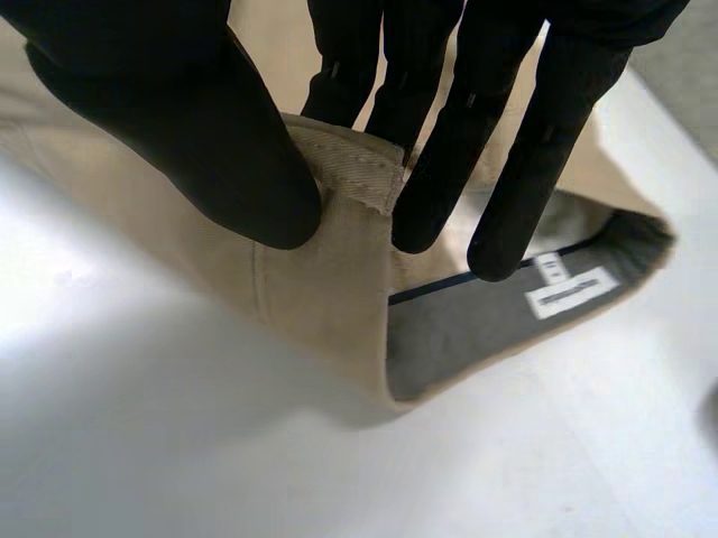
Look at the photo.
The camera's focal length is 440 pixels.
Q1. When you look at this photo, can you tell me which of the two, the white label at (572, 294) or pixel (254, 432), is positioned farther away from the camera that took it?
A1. The white label at (572, 294)

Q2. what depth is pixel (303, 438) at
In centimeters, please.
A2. Approx. 20.7 centimeters

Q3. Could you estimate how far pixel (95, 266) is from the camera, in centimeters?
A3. Approx. 20.3 centimeters

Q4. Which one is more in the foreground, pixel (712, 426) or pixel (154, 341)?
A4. Pixel (154, 341)

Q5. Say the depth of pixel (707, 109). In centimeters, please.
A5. Approx. 57.2 centimeters

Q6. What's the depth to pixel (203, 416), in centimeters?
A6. Approx. 19.7 centimeters

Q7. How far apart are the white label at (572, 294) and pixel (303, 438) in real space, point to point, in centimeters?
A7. Approx. 19.1 centimeters

